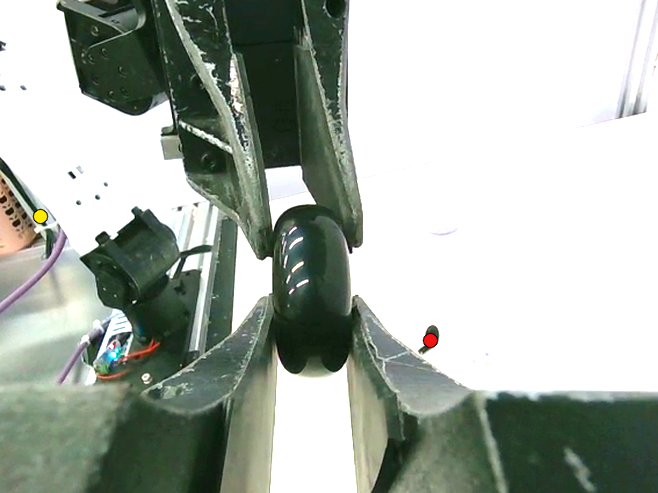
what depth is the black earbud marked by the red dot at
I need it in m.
About 0.450 m
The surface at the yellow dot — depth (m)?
About 0.756 m
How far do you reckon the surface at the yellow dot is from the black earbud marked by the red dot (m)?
About 0.682 m
